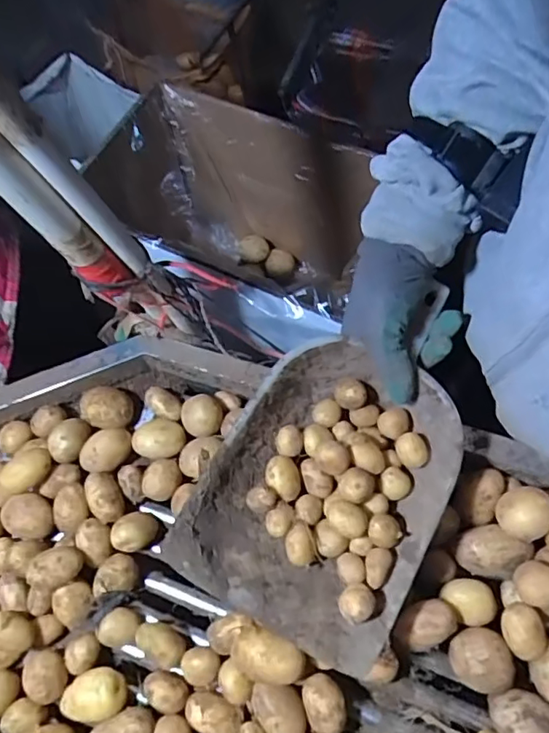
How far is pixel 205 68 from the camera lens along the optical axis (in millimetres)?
977

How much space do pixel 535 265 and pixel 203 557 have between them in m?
0.32

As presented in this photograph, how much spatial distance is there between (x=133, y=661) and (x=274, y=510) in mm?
222

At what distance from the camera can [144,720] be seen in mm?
482

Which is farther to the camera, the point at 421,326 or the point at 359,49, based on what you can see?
the point at 359,49

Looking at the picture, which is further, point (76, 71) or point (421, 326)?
point (76, 71)

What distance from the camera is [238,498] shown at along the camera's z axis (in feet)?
1.56

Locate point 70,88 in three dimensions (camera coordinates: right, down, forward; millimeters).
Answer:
(-379, -515, 1027)

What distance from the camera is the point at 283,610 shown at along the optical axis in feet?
1.45

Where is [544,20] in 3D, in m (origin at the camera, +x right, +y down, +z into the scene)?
(0.157, -0.202, 0.323)

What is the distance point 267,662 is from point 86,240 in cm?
37.6

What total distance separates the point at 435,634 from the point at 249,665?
0.16 m

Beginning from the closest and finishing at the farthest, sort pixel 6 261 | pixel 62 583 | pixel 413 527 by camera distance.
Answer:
pixel 413 527 < pixel 62 583 < pixel 6 261

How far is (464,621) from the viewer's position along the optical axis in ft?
1.57

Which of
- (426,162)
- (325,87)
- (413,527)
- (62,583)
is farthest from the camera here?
(325,87)

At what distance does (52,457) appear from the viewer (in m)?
0.58

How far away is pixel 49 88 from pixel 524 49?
0.90m

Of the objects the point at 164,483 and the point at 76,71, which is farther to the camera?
the point at 76,71

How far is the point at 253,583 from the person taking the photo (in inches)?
17.52

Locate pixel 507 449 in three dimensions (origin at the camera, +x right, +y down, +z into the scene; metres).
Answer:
(0.213, 0.076, 0.508)

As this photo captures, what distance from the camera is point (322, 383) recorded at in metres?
0.52

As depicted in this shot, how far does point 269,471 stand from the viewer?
1.555 ft
